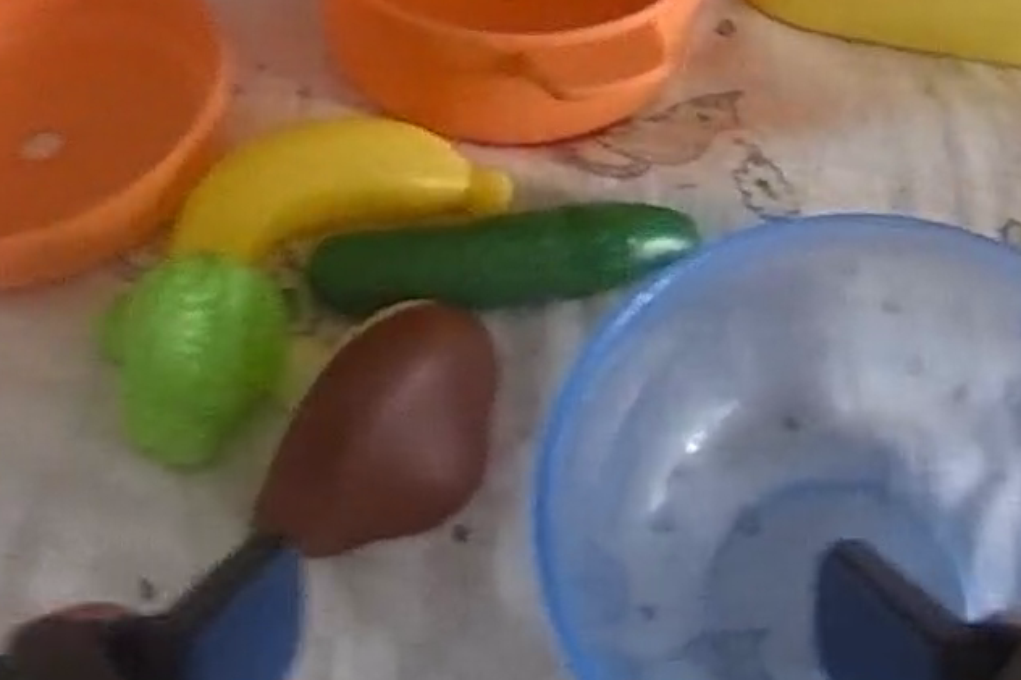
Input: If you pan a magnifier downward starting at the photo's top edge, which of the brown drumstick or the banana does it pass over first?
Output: The banana
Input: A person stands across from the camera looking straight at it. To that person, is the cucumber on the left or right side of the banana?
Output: Left
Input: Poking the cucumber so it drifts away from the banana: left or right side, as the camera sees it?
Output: Left
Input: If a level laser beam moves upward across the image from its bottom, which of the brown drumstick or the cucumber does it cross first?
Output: The brown drumstick
